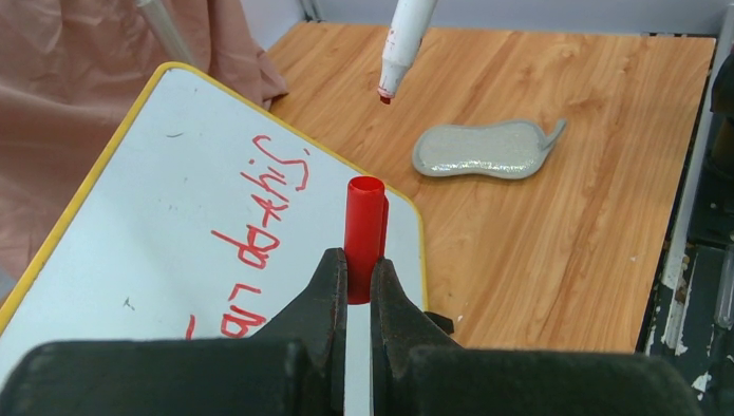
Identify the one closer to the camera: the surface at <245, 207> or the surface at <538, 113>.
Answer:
surface at <245, 207>
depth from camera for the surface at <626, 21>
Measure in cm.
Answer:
69
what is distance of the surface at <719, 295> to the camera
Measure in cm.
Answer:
37
